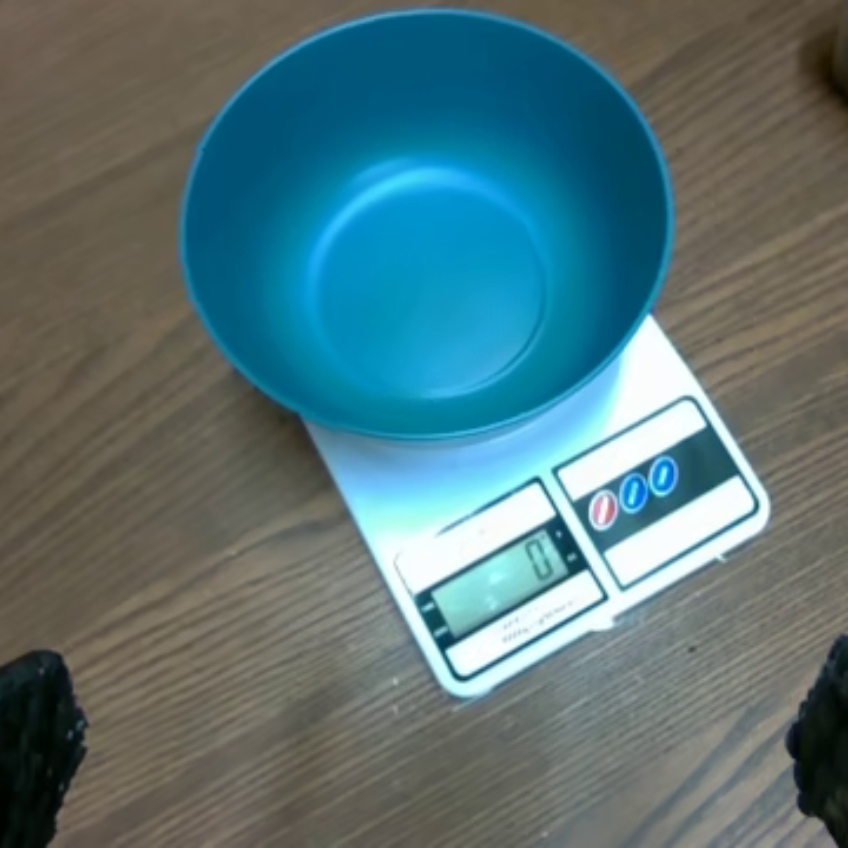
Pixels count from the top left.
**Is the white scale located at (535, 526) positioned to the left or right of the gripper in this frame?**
right

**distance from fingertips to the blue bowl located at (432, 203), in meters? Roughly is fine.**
0.27 m

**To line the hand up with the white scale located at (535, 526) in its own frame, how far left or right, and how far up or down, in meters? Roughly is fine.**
right 0.03 m; down 0.10 m

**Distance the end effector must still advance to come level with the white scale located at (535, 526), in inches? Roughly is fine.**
7 in

